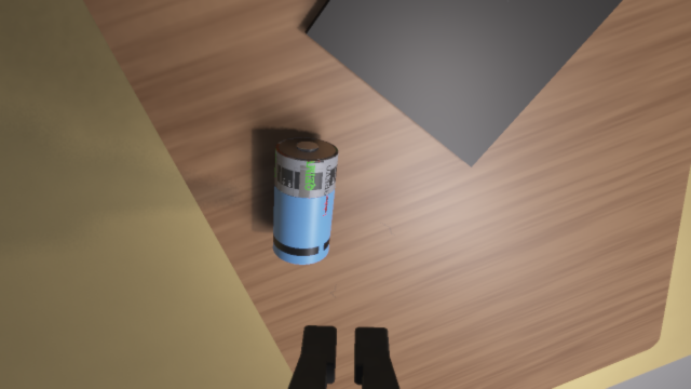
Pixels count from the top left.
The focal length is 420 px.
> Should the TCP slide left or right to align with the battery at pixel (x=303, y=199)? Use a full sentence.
Relative to my fingers, the battery at pixel (x=303, y=199) is on my left.
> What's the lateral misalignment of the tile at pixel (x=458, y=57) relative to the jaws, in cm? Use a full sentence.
The arm's lateral step to align the jaws with the tile at pixel (x=458, y=57) is 4.6 cm right.
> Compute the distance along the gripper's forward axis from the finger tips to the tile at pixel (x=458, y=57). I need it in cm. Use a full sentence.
The fingertips would come level with the tile at pixel (x=458, y=57) after a forward move of 9.1 cm.
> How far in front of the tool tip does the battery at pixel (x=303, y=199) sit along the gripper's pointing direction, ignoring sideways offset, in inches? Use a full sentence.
For the fingertips to be even with the battery at pixel (x=303, y=199), the arm must advance 2.0 in.
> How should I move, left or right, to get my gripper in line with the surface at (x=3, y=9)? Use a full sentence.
To line up with the surface at (x=3, y=9), the gripper must shift left.
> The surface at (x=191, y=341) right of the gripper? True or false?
False.
